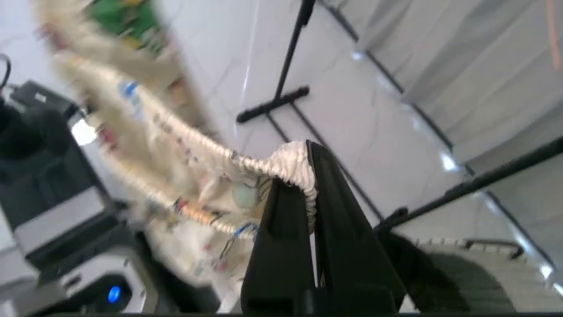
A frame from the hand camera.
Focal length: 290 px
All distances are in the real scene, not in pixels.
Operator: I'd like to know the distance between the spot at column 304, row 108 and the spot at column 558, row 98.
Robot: About 0.95 metres.
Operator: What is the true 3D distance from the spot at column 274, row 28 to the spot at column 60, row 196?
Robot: About 1.40 metres.
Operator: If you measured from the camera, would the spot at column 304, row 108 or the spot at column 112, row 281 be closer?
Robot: The spot at column 112, row 281.
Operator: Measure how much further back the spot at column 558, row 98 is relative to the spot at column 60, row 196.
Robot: About 0.50 metres.
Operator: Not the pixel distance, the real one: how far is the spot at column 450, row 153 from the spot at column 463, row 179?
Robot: About 0.14 metres.
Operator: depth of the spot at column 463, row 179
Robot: About 1.39 metres.
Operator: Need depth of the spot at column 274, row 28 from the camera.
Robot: About 1.59 metres.
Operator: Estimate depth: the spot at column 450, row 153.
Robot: About 1.42 metres.
